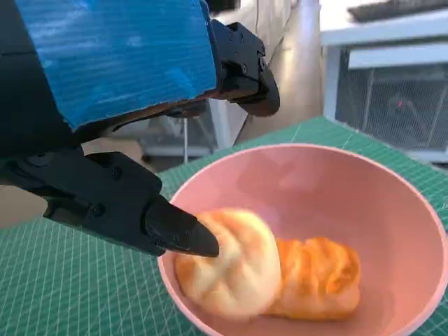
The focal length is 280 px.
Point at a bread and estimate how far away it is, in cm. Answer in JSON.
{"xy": [320, 269], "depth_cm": 18.9}
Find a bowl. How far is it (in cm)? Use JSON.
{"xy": [310, 190], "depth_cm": 27.9}
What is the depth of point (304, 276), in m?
0.185
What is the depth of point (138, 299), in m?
0.266
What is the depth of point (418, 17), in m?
0.765
